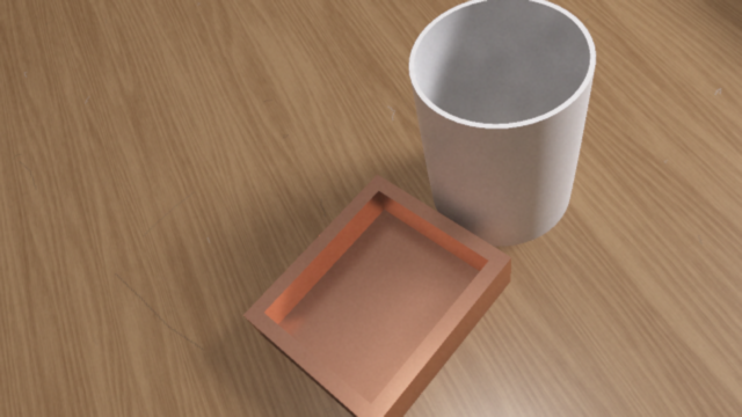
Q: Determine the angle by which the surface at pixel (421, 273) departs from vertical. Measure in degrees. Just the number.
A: 90
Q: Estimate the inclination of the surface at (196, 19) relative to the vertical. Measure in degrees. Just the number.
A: 90
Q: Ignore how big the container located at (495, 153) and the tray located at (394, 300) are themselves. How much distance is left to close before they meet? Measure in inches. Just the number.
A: 0.2
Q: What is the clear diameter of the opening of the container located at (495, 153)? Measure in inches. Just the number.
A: 2.4
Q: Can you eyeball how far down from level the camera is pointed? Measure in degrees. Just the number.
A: 56
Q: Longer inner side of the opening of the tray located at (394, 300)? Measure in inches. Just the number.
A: 2.8
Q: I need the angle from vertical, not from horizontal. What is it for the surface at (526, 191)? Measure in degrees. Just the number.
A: 1
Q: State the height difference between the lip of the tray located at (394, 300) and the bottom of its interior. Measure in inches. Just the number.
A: 0.6
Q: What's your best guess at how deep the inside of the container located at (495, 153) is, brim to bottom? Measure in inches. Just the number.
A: 3.1
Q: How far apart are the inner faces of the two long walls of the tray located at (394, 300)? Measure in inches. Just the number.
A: 2.3
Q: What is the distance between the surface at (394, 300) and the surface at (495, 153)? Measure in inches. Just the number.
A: 3.2
